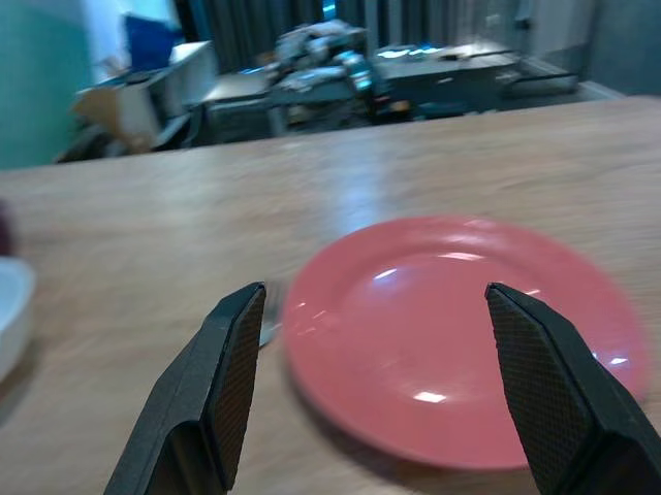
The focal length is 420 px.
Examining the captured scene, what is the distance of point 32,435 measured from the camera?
0.755ft

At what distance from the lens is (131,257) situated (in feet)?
1.251

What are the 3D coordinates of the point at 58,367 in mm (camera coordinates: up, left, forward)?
(-81, 178, 270)

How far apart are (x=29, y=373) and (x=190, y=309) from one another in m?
0.106

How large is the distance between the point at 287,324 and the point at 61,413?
0.459ft

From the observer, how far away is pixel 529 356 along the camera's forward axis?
86 mm

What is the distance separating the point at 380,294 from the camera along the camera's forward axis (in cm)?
28.8

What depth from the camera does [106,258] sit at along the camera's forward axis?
384 mm

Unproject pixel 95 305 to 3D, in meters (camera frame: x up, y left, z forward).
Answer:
(-0.049, 0.184, 0.323)

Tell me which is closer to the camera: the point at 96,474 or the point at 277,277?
the point at 96,474

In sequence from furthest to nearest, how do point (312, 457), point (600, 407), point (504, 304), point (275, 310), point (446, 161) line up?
point (446, 161) → point (275, 310) → point (312, 457) → point (504, 304) → point (600, 407)

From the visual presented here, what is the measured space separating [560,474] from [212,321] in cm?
7.1

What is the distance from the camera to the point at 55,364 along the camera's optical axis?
273mm

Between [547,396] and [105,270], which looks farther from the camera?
[105,270]

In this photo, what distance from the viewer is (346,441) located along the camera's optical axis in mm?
208

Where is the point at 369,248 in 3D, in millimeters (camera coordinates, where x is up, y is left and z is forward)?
(-4, -29, 322)

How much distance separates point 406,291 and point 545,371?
0.694 feet

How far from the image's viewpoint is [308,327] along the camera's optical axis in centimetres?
25.3

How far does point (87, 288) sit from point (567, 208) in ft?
1.360

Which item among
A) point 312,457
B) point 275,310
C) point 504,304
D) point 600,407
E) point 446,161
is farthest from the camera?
point 446,161

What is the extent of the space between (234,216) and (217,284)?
113 millimetres

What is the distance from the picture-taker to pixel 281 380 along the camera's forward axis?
24.2 centimetres

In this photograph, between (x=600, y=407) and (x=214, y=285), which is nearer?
(x=600, y=407)
